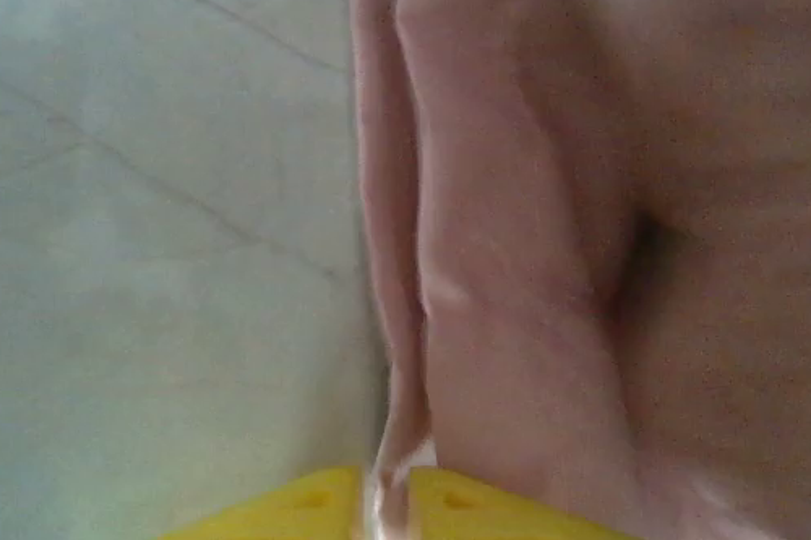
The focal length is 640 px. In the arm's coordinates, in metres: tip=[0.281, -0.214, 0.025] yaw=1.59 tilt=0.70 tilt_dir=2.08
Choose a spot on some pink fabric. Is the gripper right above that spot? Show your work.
Pink fabric: at (597, 54)
Spot straight below the gripper: (371, 490)
Offset right in the image ≈ 0.027 m
Offset up in the image ≈ 0.063 m
Image right, in the arm's axes = (cos(yaw), sin(yaw)) = (cos(1.59), sin(1.59)) = (-0.019, 1.000)
Image up, in the arm's axes = (-sin(yaw), cos(yaw)) = (-1.000, -0.019)
Move = offset right × image right + offset up × image up = 0.027 × (-0.019, 1.000) + 0.063 × (-1.000, -0.019) = (-0.064, 0.026) m
Target = tip + move = (0.281, -0.214) + (-0.064, 0.026) = (0.217, -0.188) m
Distance to move = √((-0.064)² + 0.026²) = 0.069 m
Lined up (within 0.02 m)? 0.069 ≥ 0.02, so no
